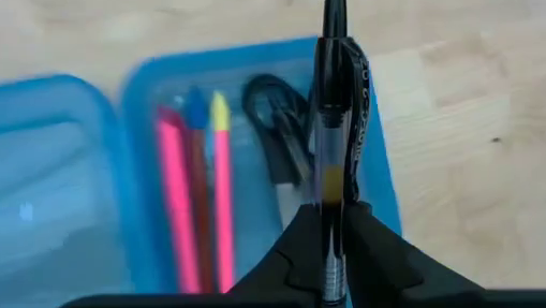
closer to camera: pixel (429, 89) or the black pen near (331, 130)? The black pen near (331, 130).
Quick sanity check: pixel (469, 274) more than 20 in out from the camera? No.
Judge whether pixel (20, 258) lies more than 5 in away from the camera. Yes.
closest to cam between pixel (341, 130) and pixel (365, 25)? Pixel (341, 130).
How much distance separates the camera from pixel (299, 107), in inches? Roughly 8.3 in.
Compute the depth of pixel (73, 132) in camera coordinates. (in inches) Roughly 8.2 in.
